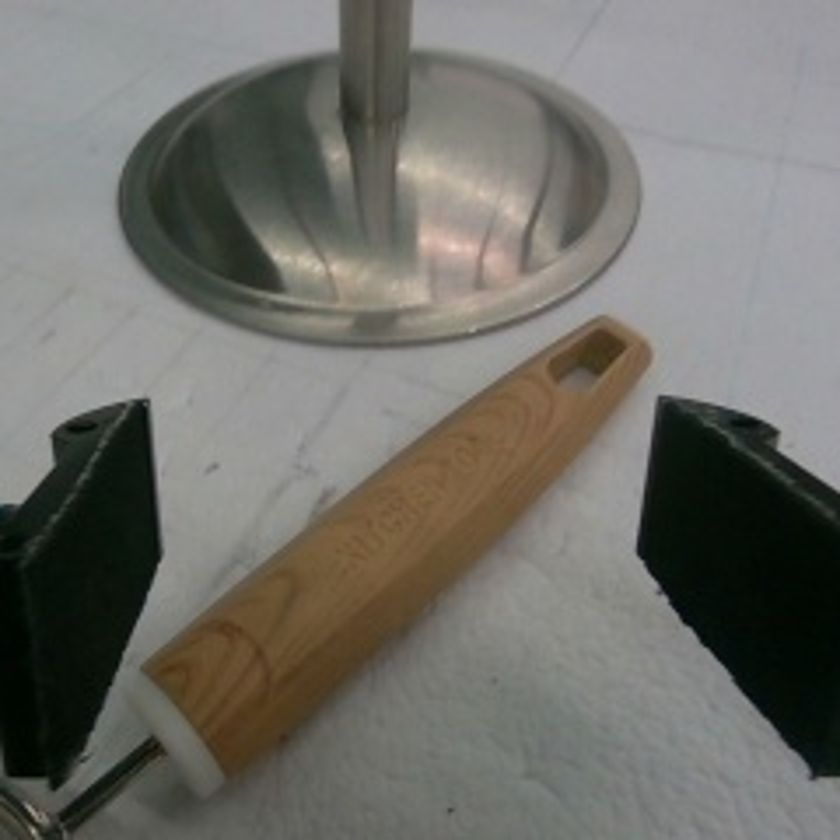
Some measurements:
Tell me the width of the wooden handle at (299, 624) in the real world. No need to be exact. Write numbers in words. Two centimetres
